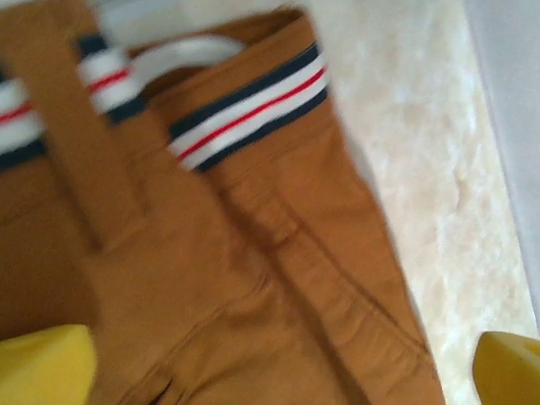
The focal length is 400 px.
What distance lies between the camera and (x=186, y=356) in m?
0.142

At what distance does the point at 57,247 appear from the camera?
0.376 feet

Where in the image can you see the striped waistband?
[246,107]

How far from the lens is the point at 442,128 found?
221 mm

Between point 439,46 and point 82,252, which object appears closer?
point 82,252

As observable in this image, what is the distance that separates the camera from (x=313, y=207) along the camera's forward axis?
0.164m

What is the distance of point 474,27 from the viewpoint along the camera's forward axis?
0.750 feet

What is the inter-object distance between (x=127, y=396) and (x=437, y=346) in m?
0.188

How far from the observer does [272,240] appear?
6.16 inches

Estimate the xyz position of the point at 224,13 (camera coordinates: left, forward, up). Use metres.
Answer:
(0.017, 0.150, 0.070)

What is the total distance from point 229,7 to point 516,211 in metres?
0.239

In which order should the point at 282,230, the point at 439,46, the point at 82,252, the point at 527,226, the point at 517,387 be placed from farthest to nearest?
the point at 527,226 > the point at 439,46 > the point at 282,230 > the point at 82,252 > the point at 517,387

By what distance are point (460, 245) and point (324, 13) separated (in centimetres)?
16.0

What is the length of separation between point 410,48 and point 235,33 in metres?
0.107

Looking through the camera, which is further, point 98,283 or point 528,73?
point 528,73

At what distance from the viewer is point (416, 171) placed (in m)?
0.214

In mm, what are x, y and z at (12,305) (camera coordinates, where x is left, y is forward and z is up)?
(70, 110, -28)

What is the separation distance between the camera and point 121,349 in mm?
127
